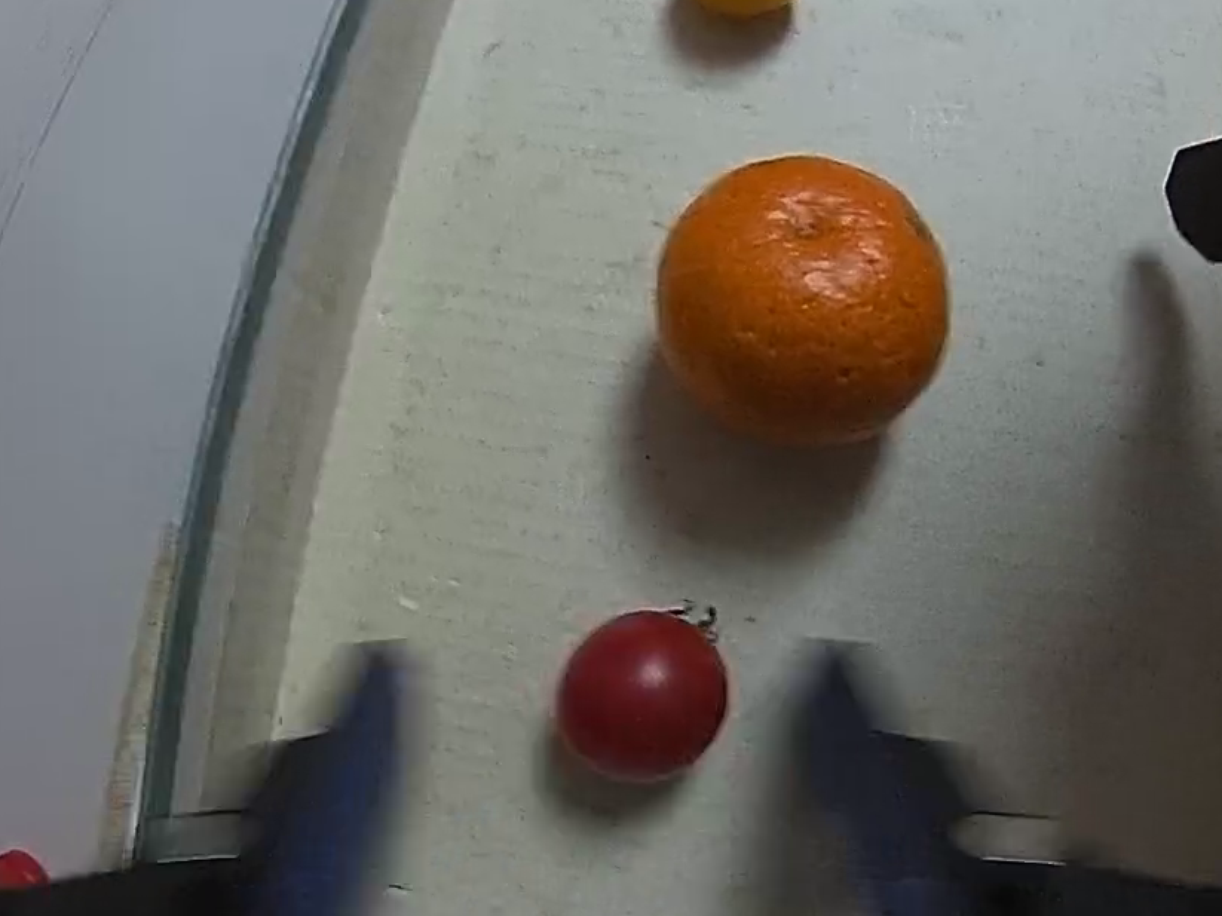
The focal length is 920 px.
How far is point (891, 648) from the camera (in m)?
0.127
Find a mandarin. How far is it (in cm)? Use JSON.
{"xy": [799, 285], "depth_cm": 10.4}
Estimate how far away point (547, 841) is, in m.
0.127
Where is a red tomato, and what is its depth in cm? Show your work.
Pixel: (642, 694)
Opposite edges: (641, 610), (641, 780)
Size in the image = 780 − 610 = 170 px
True size ≈ 2.2 cm
Distance = focal length × true size / size in the image = 920 × 2.2 / 170 = 11.9 cm
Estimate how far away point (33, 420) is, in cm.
79.1
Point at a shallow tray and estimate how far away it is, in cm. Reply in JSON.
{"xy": [1203, 547], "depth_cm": 12.6}
